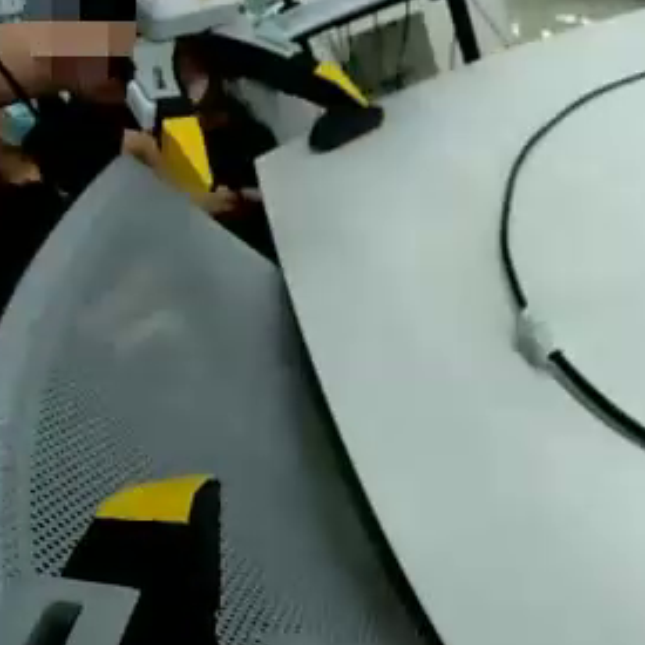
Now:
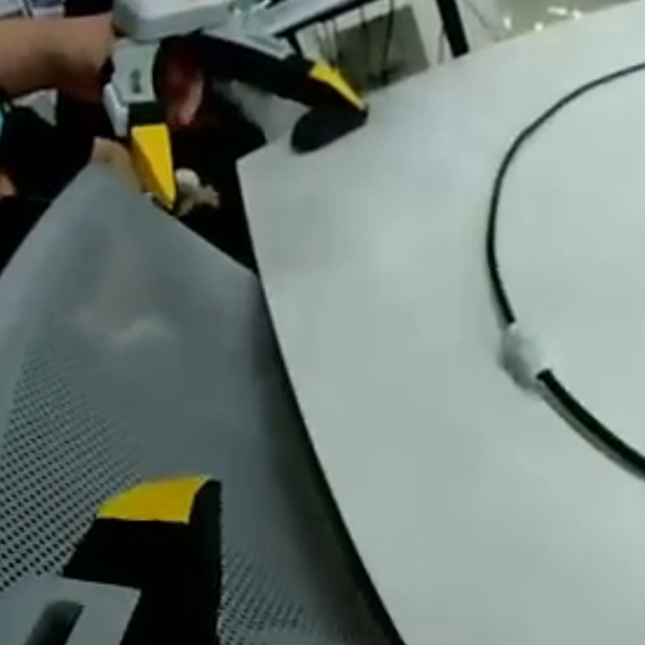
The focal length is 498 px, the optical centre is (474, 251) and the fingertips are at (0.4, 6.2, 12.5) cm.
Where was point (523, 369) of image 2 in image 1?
[536, 350]
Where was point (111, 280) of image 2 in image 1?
[136, 273]
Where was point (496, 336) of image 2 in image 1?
[510, 321]
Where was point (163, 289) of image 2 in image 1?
[187, 282]
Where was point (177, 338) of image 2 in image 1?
[200, 330]
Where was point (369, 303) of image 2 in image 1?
[388, 293]
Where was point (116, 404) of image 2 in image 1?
[143, 392]
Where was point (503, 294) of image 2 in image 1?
[516, 282]
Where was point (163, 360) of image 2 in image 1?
[187, 351]
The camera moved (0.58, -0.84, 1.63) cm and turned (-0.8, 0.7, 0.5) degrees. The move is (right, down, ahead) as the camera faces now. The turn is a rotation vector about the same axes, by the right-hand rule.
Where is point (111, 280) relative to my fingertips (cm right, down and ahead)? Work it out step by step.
In image 1: (136, 273)
Lens distortion: too large to triangulate
Depth by eye ≈ 24.5 cm
Right of the camera ≈ -22.2 cm
Down from the camera ≈ 1.8 cm
From the fingertips = (right, down, depth) − fingertips = (-22.2, 1.8, 24.5) − (0.4, 6.2, 12.5) = (-22.6, -4.4, 12.0) cm
Between the fingers? no
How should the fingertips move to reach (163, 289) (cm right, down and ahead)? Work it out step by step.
In image 1: (187, 282)
Lens distortion: too large to triangulate
Depth by eye ≈ 28.1 cm
Right of the camera ≈ -20.5 cm
Down from the camera ≈ 2.5 cm
From the fingertips = (right, down, depth) − fingertips = (-20.5, 2.5, 28.1) − (0.4, 6.2, 12.5) = (-20.9, -3.7, 15.6) cm
Between the fingers? no
